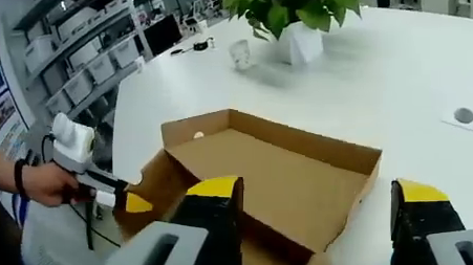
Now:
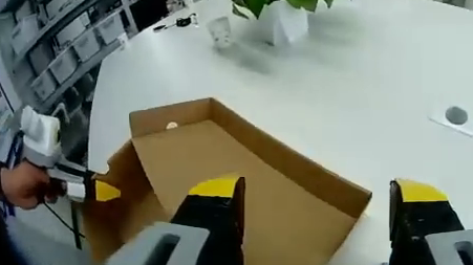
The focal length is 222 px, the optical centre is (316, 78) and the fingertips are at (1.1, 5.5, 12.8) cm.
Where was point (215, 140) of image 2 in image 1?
[243, 144]
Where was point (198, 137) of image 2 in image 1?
[227, 142]
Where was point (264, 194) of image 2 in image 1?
[292, 182]
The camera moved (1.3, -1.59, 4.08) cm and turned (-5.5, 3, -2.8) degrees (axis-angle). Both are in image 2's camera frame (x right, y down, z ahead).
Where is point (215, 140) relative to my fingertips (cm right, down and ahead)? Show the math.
Match in image 1: (243, 144)
Lens distortion: too large to triangulate
Depth ≈ 28.9 cm
Right of the camera ≈ -14.6 cm
Down from the camera ≈ 9.1 cm
From the fingertips = (right, down, depth) - fingertips = (-14.6, 9.1, 28.9) - (1.1, 5.5, 12.8) = (-15.7, 3.6, 16.1) cm
Between the fingers? no
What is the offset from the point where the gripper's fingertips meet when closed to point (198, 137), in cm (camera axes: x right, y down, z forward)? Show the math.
Match in image 1: (227, 142)
Lens distortion: too large to triangulate
Depth ≈ 28.4 cm
Right of the camera ≈ -17.2 cm
Down from the camera ≈ 8.7 cm
From the fingertips = (right, down, depth) - fingertips = (-17.2, 8.7, 28.4) - (1.1, 5.5, 12.8) = (-18.3, 3.2, 15.6) cm
Between the fingers? no
